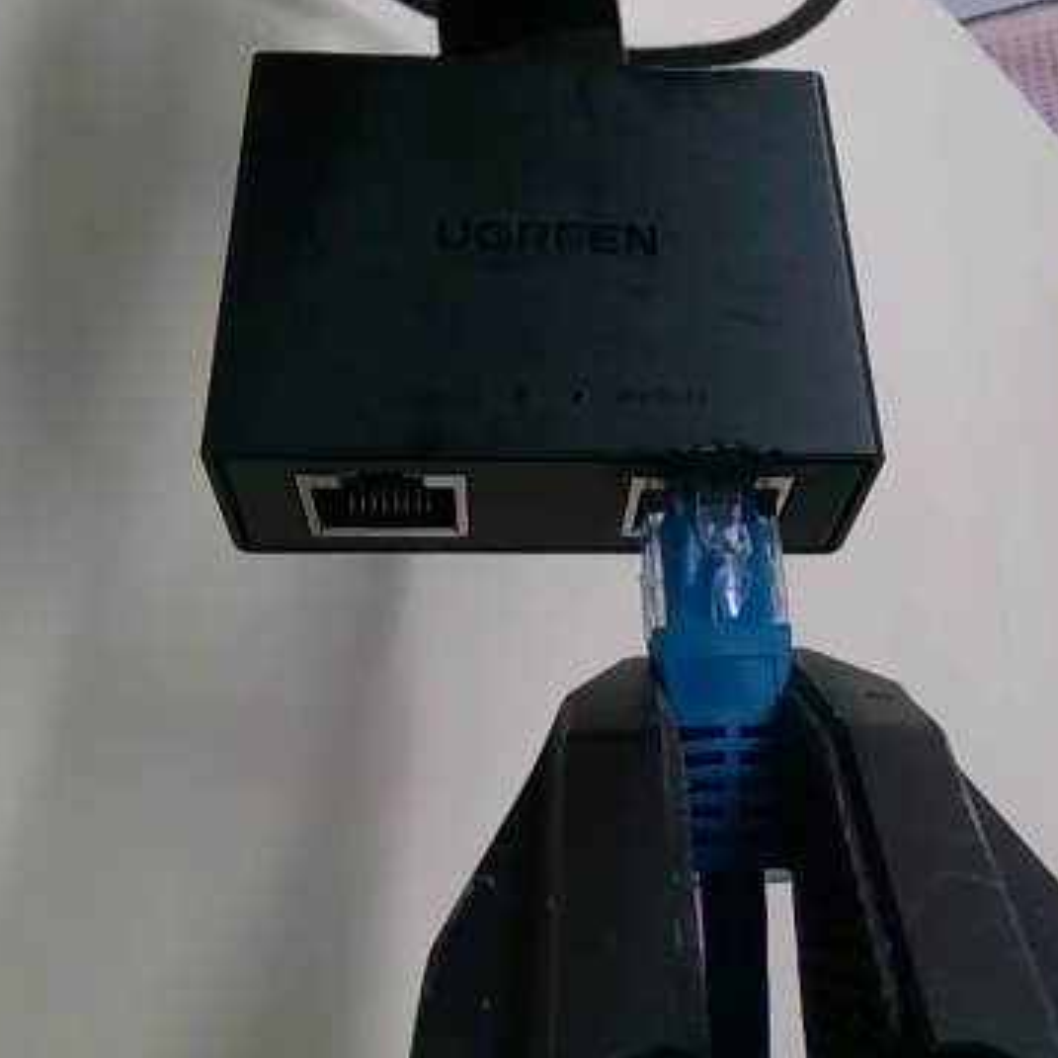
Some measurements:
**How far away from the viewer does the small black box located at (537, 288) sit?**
Roughly 11.1cm

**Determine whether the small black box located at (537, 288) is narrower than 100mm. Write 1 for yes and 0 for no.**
1

